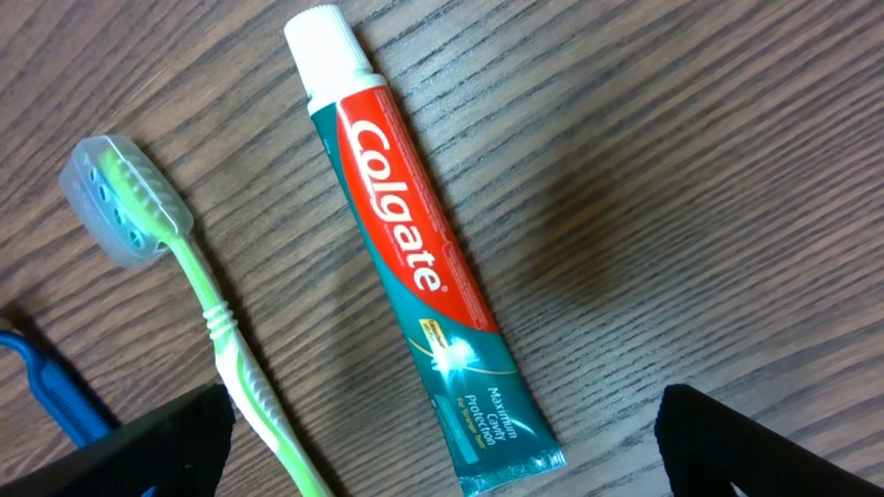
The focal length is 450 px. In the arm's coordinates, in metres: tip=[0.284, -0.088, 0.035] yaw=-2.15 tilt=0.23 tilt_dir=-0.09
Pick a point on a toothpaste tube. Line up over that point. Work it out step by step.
Toothpaste tube: at (504, 449)
Where the gripper would land: (449, 349)
Offset right in the image ≈ 0.017 m
Offset up in the image ≈ -0.035 m
Image right, in the arm's axes = (cos(yaw), sin(yaw)) = (cos(-2.15), sin(-2.15)) = (-0.547, -0.837)
Image up, in the arm's axes = (-sin(yaw), cos(yaw)) = (0.837, -0.547)
Move = offset right × image right + offset up × image up = 0.017 × (-0.547, -0.837) + (-0.035) × (0.837, -0.547) = (-0.039, 0.005) m
Goal = tip + move = (0.284, -0.088) + (-0.039, 0.005) = (0.245, -0.083) m
Distance to move = √((-0.039)² + 0.005²) = 0.039 m
Lined up before the move (within 0.02 m)? 0.039 ≥ 0.02, so no
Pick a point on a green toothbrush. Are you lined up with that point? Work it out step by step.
Green toothbrush: at (136, 214)
Where the gripper would land: (449, 349)
Offset right in the image ≈ -0.092 m
Offset up in the image ≈ 0.034 m
Image right, in the arm's axes = (cos(yaw), sin(yaw)) = (cos(-2.15), sin(-2.15)) = (-0.547, -0.837)
Image up, in the arm's axes = (-sin(yaw), cos(yaw)) = (0.837, -0.547)
Move = offset right × image right + offset up × image up = -0.092 × (-0.547, -0.837) + 0.034 × (0.837, -0.547) = (0.079, 0.058) m
Goal = tip + move = (0.284, -0.088) + (0.079, 0.058) = (0.363, -0.030) m
Distance to move = √(0.079² + 0.058²) = 0.098 m
Lined up (within 0.02 m)? 0.098 ≥ 0.02, so no
